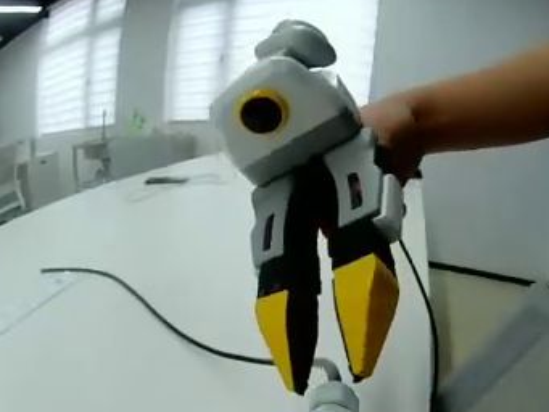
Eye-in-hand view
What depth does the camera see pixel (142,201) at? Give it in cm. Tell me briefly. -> Somewhere near 101.6 centimeters.
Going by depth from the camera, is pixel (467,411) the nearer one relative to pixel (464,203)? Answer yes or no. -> yes
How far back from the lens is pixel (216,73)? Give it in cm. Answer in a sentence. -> I'd say 271.0 centimeters.
